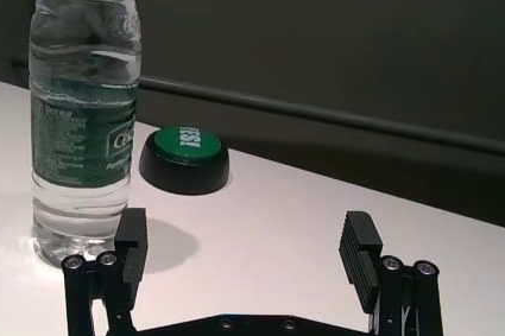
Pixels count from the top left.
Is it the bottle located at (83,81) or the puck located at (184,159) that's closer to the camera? The bottle.
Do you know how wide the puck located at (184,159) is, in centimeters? 7.8cm.
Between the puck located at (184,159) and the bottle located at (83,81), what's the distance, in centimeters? 16.6cm.
